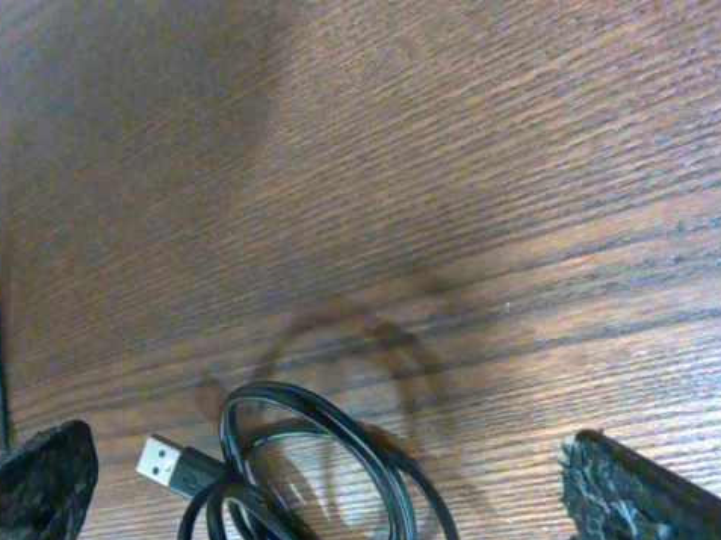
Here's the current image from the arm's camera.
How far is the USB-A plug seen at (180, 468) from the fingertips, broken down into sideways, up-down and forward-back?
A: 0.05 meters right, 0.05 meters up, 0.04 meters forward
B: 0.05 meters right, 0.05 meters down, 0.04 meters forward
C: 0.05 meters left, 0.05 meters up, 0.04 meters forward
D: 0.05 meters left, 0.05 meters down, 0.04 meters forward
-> D
